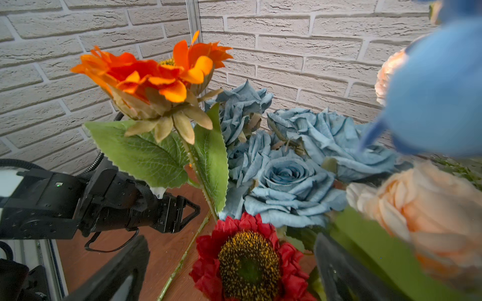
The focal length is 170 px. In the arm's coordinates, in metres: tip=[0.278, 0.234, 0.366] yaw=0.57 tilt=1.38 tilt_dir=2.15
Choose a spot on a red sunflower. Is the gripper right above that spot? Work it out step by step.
Red sunflower: pixel (248, 262)
Spot straight below the gripper: (233, 280)
Error right in the picture ~ 0.012 m
Error up in the picture ~ 0.009 m
Picture right, in the arm's axes = (cos(yaw), sin(yaw)) = (cos(0.57), sin(0.57)) = (0.842, 0.540)
Picture up, in the arm's axes = (-sin(yaw), cos(yaw)) = (-0.540, 0.842)
Move = error right * picture right + error up * picture up = 0.012 * (0.842, 0.540) + 0.009 * (-0.540, 0.842) = (0.005, 0.014) m
New position = tip + move = (0.278, 0.234) + (0.005, 0.014) = (0.283, 0.248) m
Length of the move = sqrt(0.005**2 + 0.014**2) = 0.015 m
Lined up (within 0.02 m)? 0.015 < 0.02, so yes
